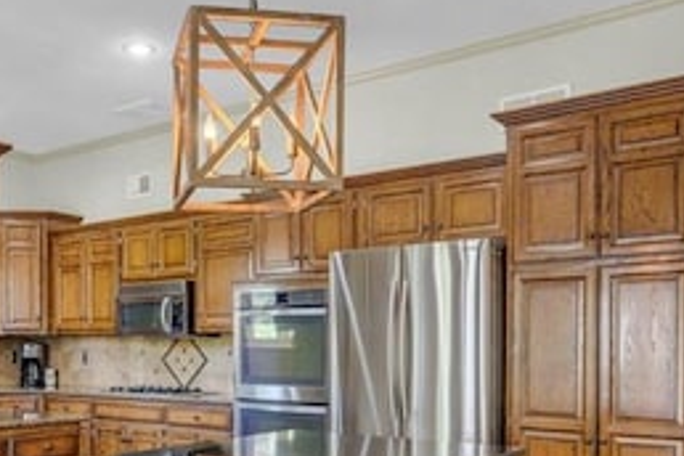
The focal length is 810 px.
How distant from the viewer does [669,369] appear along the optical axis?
3827 millimetres

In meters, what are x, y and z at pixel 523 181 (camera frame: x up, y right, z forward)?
(0.19, 0.85, 4.26)

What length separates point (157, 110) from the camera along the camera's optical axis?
19.9 ft

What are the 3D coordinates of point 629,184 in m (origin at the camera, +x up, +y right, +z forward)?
(0.16, 1.26, 4.01)

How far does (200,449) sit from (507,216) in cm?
233

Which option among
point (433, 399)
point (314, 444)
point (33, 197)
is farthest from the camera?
point (33, 197)

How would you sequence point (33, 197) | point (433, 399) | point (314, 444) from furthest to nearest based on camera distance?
point (33, 197), point (433, 399), point (314, 444)

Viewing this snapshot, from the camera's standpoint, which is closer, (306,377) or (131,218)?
(306,377)

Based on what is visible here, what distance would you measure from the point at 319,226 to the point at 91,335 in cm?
262

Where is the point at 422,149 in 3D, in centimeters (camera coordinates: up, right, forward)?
(44, 45, 526)

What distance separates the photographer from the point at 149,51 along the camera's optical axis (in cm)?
496

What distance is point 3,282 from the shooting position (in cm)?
649

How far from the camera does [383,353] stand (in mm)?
4364

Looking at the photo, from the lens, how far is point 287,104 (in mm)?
5556

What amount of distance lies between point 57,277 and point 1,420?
317cm

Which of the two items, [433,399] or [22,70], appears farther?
[22,70]

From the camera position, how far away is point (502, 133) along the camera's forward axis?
197 inches

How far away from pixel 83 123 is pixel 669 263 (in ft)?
14.4

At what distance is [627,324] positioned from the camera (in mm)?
3944

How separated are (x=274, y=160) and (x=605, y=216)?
2.35 metres

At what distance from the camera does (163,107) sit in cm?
603

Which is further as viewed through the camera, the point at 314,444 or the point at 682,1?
the point at 682,1

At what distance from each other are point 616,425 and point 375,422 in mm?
1165
